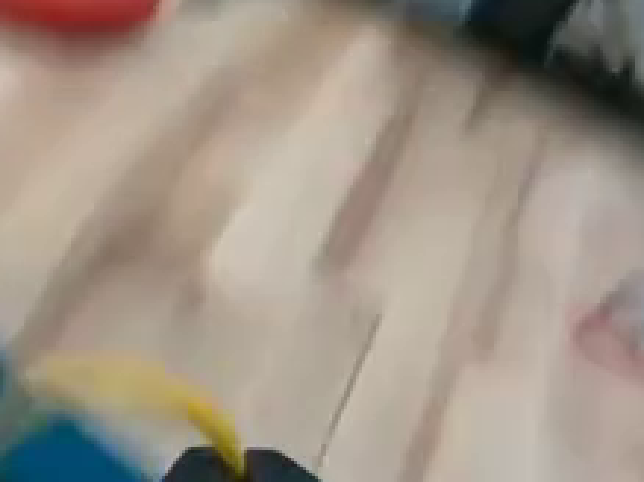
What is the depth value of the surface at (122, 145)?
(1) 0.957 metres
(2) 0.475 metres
2
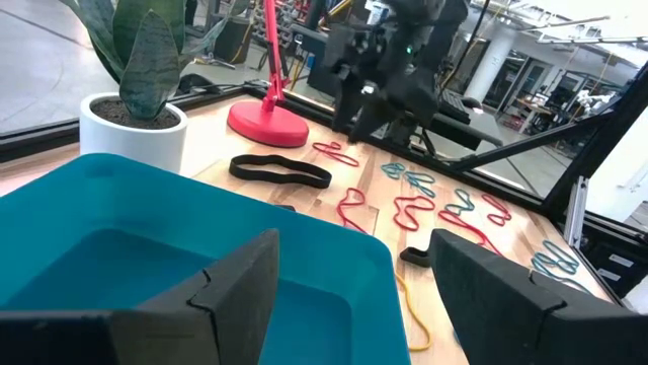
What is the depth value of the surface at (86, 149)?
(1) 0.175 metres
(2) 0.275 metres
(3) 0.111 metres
2
